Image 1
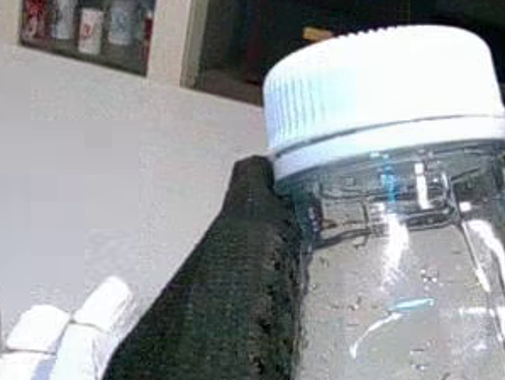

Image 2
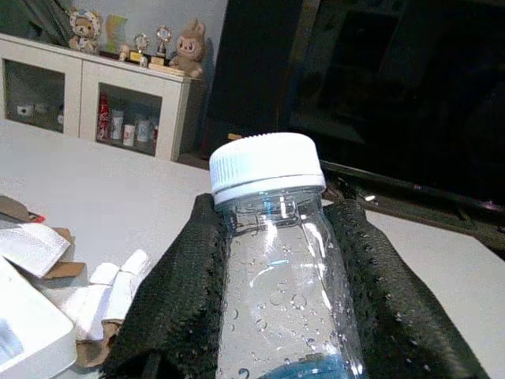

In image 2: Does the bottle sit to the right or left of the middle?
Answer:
left
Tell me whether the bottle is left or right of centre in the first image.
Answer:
left
